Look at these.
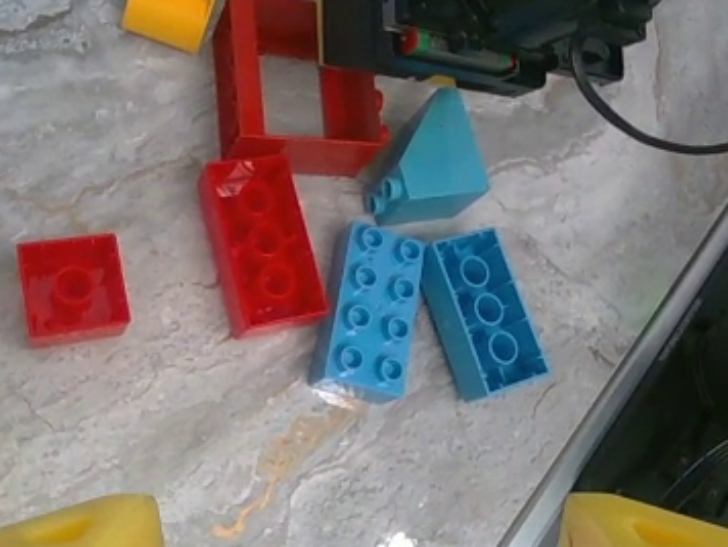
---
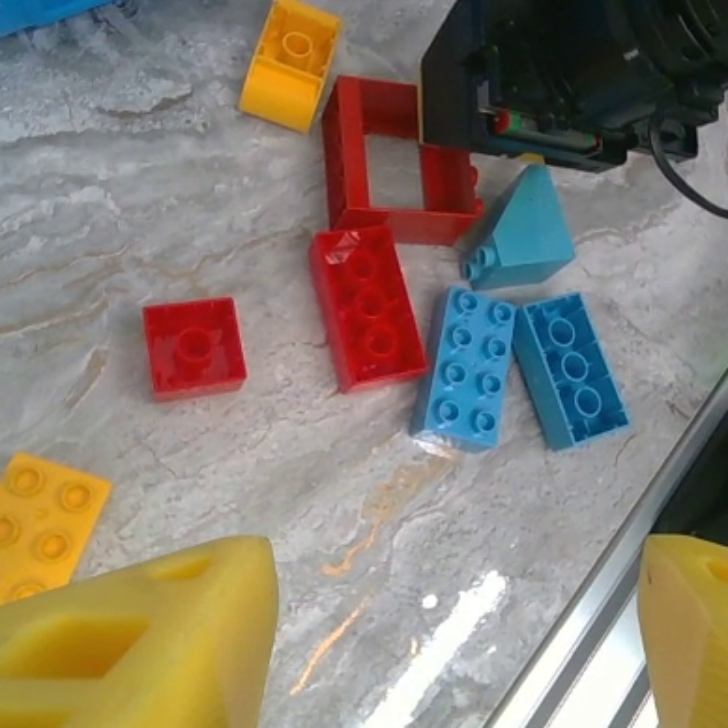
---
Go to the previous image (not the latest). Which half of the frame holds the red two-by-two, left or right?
left
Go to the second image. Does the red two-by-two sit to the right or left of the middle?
left
